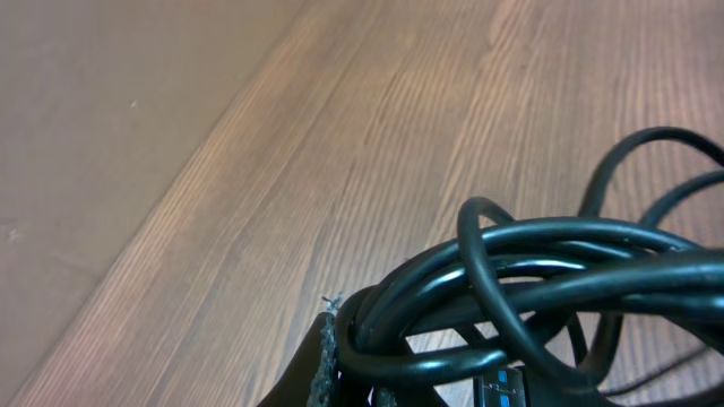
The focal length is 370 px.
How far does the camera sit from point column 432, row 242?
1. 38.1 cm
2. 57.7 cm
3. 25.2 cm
1. 38.1 cm
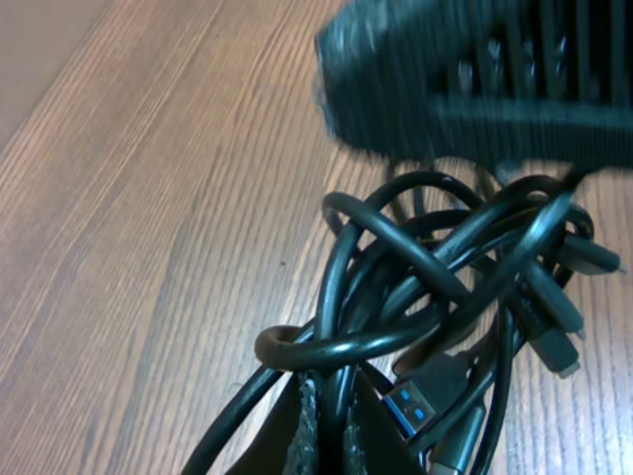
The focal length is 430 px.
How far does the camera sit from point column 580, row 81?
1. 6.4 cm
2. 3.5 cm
1. 6.4 cm
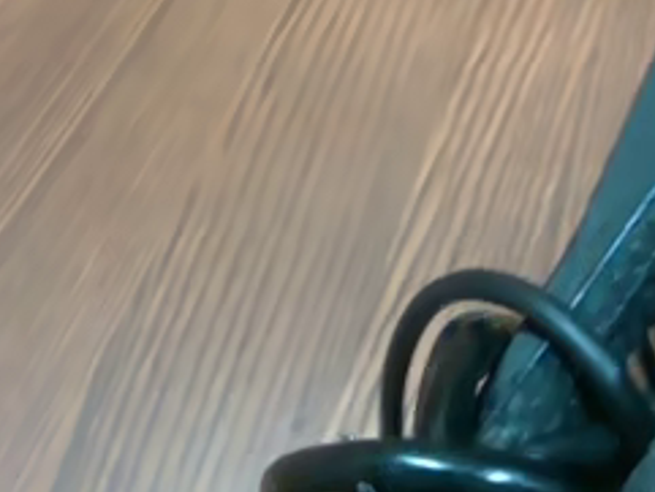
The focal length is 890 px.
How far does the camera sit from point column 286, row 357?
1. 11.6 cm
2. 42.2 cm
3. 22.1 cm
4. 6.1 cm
2. 42.2 cm
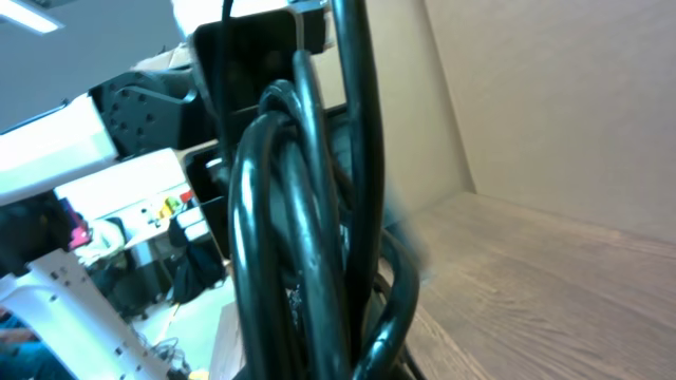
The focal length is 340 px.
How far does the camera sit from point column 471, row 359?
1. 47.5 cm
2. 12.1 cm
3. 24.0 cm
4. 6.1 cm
1. 47.5 cm
